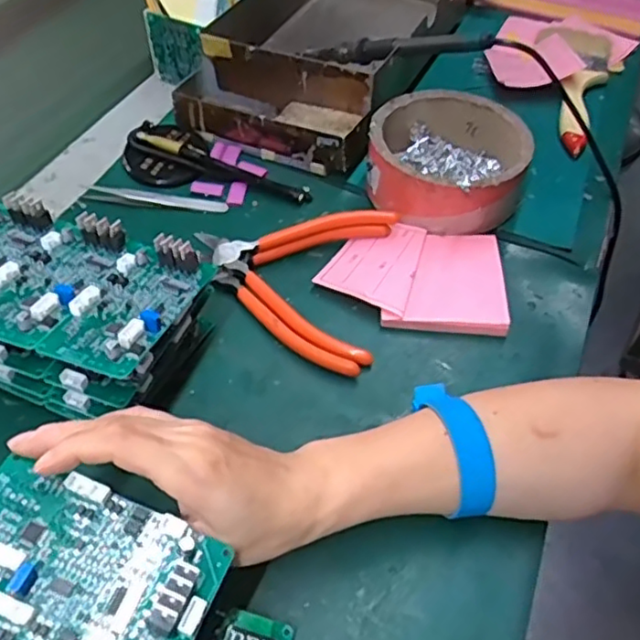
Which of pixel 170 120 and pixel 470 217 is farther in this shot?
pixel 170 120

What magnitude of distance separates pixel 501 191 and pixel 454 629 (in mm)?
283

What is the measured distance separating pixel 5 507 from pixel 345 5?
0.588 m

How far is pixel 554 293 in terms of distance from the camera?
17.53 inches

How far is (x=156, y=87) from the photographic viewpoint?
22.94 inches

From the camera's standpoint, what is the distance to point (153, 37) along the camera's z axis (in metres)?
0.566

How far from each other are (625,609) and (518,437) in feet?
2.639

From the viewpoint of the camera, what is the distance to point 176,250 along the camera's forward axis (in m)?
0.373

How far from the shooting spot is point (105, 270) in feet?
1.209

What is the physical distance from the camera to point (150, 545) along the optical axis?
26.7 cm

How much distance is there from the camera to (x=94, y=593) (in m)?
0.255

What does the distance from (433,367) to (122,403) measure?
0.192 meters

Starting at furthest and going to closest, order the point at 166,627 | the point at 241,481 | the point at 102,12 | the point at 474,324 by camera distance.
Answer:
1. the point at 102,12
2. the point at 474,324
3. the point at 241,481
4. the point at 166,627

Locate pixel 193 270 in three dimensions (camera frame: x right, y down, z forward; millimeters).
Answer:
(-75, -30, 378)

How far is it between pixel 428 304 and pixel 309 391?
0.337 feet

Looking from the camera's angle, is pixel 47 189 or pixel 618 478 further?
pixel 47 189

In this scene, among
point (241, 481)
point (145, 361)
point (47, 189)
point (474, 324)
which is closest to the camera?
point (241, 481)

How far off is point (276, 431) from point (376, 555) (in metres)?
0.092

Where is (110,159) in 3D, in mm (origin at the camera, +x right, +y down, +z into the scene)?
(-171, -131, 518)

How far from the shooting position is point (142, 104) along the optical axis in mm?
566

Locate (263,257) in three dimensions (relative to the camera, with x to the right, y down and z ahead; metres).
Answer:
(-0.040, -0.045, 0.454)

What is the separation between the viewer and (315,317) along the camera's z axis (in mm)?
438
